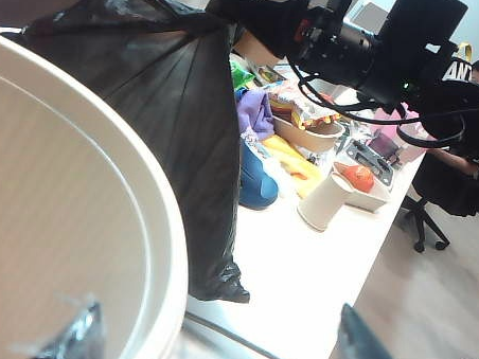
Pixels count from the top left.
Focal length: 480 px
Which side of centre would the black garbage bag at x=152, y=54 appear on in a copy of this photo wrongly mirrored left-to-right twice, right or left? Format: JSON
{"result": "left"}
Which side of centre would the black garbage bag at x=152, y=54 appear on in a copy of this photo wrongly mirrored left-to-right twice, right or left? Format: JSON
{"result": "left"}
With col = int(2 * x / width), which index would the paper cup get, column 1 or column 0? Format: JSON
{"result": "column 1"}
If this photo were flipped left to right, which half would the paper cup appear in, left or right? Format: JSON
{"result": "left"}
